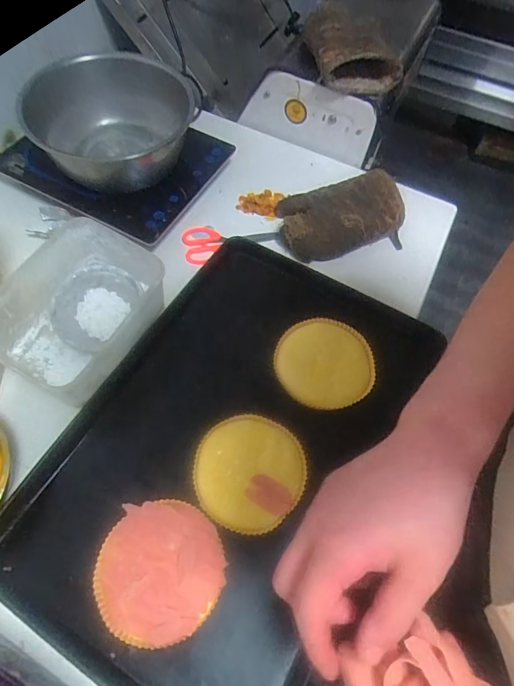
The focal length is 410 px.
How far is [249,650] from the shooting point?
46.6 centimetres

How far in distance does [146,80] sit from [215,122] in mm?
194

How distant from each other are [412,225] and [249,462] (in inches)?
21.39

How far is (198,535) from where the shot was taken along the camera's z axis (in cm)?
49.6

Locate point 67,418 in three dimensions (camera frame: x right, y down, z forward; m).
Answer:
(-0.270, 0.107, 0.579)

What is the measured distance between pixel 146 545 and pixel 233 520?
0.350 feet

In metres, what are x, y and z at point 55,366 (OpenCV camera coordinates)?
(-0.300, 0.035, 0.604)

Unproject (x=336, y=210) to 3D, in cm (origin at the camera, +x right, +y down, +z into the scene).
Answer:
(14.4, -23.8, 73.1)

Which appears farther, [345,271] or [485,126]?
[485,126]

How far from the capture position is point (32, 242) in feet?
2.380

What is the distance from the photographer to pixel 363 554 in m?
0.241

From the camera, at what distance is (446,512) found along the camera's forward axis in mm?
247

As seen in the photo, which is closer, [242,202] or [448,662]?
[448,662]

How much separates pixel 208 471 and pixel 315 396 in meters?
0.182

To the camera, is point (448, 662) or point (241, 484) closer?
point (448, 662)

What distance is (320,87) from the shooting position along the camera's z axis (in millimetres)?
756

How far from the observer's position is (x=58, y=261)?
578 mm

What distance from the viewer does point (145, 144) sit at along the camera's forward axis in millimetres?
759

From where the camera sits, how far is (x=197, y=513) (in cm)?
50.8

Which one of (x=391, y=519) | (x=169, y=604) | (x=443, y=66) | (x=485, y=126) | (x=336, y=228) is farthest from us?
(x=485, y=126)

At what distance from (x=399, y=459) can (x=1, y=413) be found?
533 millimetres

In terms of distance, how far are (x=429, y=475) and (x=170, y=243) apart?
2.018ft

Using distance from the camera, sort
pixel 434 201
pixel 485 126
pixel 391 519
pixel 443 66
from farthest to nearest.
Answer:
1. pixel 485 126
2. pixel 443 66
3. pixel 434 201
4. pixel 391 519
